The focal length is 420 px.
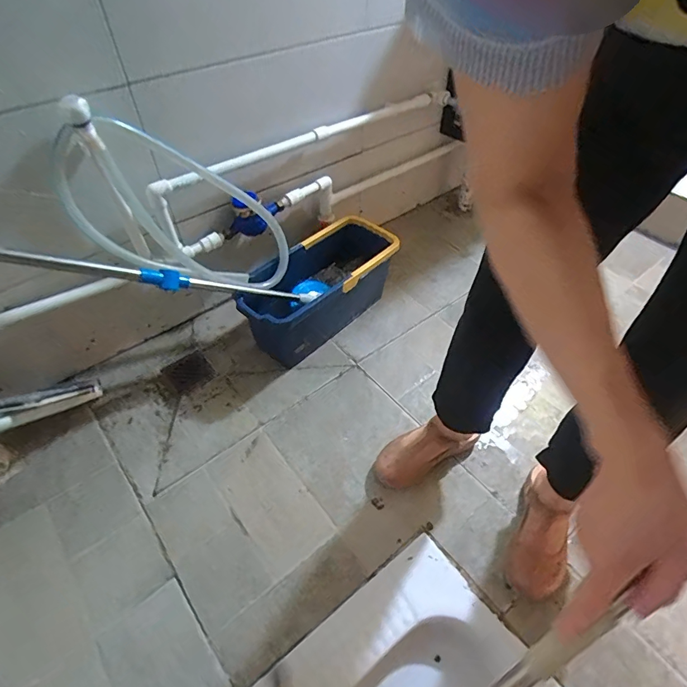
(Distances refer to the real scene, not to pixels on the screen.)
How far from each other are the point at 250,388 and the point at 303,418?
0.16 m

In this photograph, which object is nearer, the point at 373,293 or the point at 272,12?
the point at 272,12

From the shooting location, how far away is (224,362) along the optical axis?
1.10 metres

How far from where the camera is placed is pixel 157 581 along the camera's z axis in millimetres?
775

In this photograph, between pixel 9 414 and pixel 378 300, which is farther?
pixel 378 300

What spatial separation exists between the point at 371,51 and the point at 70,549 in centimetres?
131.4

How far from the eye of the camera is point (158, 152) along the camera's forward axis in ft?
3.03

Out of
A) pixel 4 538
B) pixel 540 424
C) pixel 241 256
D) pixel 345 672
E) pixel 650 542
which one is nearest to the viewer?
pixel 650 542

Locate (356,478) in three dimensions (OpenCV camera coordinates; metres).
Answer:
(0.028, 0.291, 0.909)

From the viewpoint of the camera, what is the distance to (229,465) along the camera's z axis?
0.93m

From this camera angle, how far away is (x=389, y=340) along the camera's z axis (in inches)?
46.11

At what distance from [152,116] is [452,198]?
107.0 centimetres

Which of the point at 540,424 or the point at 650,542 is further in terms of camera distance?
the point at 540,424

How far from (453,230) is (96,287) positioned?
4.001 feet

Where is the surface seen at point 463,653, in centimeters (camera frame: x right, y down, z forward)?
(21.5, 55.7, 76.0)

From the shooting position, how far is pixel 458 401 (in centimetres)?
82.4

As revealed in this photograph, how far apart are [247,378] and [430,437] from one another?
1.585 feet

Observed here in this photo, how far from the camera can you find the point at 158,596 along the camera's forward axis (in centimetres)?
75.9

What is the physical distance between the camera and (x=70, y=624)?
720 millimetres

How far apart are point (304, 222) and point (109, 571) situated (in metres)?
0.93

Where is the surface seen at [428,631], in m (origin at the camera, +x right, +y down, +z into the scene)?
(0.159, 0.541, 0.795)

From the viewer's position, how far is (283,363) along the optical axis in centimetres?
111.5

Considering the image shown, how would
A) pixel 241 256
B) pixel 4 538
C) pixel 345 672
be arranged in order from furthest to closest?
pixel 241 256 → pixel 4 538 → pixel 345 672
